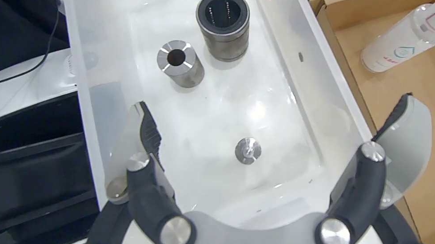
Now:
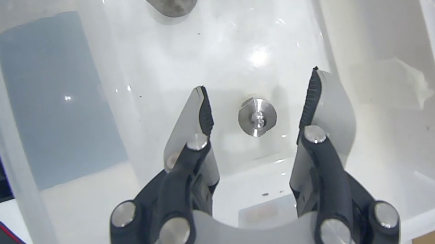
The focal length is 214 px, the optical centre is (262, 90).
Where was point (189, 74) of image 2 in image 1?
[199, 125]
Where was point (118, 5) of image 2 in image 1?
[150, 82]
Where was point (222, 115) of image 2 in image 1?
[224, 155]
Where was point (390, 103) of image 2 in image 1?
[336, 133]
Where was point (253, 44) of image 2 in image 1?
[244, 101]
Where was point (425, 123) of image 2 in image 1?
[353, 142]
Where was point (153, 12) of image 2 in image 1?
[174, 85]
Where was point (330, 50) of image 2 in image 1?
[300, 101]
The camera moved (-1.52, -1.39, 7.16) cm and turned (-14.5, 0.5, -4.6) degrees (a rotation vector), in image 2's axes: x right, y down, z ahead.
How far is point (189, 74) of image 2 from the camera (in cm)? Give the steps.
In image 1: (199, 125)
Lens distortion: small
Corrected for the turn = (199, 125) rotated by (14.5, -0.5, 4.6) degrees = (197, 65)
Disparity in y = 65 - 74 = -9 px, too small to triangulate
Depth ≈ 18.1 cm
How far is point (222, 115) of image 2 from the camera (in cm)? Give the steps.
In image 1: (224, 155)
Lens distortion: small
Corrected for the turn = (224, 155) rotated by (14.5, -0.5, 4.6) degrees = (221, 96)
Disparity in y = 96 - 115 = -19 px
Pixels from centre = 96 - 90 = 6 px
Depth = (focal length × move down - pixels from centre × move ahead) / disparity = (214 × (-1.39) - 6 × 7.16) / (-19) = (-297.46 - 42.96) / (-19) = -340.42 / (-19) = 17.9 cm
